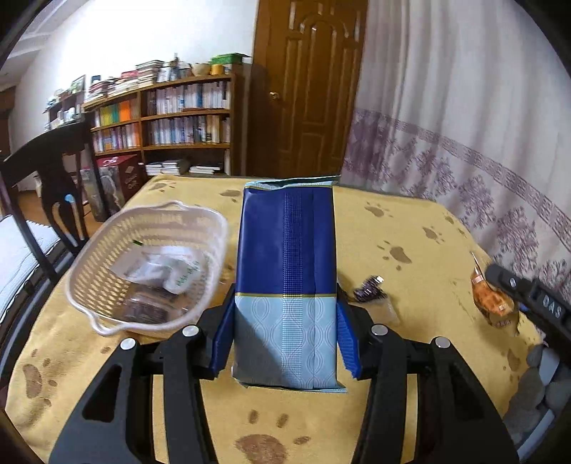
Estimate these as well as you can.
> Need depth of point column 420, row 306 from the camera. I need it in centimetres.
25 cm
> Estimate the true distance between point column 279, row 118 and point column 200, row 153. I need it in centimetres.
70 cm
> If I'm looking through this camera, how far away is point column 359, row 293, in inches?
10 in
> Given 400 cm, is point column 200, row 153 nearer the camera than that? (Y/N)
Y
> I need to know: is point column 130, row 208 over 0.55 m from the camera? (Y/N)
N
